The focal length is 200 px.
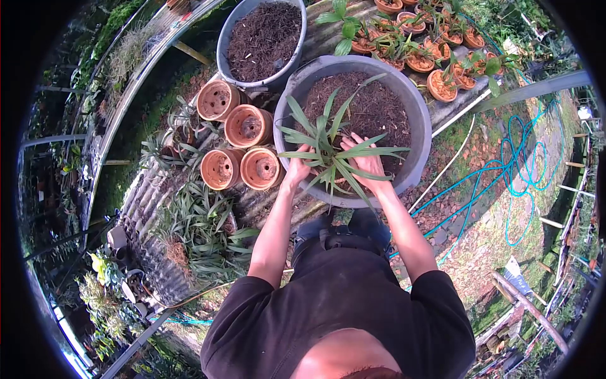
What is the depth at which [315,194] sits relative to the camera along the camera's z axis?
2.066ft

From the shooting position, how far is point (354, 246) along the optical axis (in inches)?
18.08

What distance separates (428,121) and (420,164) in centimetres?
15.3

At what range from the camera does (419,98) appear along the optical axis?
1.758 feet

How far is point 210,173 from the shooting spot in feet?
2.256

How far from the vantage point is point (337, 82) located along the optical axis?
0.629 m

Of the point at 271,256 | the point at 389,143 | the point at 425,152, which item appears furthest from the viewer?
the point at 389,143

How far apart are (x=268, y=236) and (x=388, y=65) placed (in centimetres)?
67.1

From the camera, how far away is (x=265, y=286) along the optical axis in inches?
12.71

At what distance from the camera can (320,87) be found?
24.76 inches

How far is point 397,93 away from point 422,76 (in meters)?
0.275

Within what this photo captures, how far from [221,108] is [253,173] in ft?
0.947

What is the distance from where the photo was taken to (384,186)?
48.6 cm

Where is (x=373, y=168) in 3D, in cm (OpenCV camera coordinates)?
(15.2, -6.6, 48.2)

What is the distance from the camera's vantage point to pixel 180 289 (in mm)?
1079

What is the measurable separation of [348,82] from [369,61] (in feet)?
0.375

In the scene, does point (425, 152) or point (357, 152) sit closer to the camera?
point (357, 152)

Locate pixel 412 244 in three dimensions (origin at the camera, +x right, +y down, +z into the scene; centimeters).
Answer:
(23.3, 11.9, 40.8)

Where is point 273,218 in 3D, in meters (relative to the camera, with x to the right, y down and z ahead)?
(-0.101, 0.060, 0.480)

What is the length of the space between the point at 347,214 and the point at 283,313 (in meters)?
1.218

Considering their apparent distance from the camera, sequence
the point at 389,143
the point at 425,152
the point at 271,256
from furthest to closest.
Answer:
the point at 389,143 → the point at 425,152 → the point at 271,256
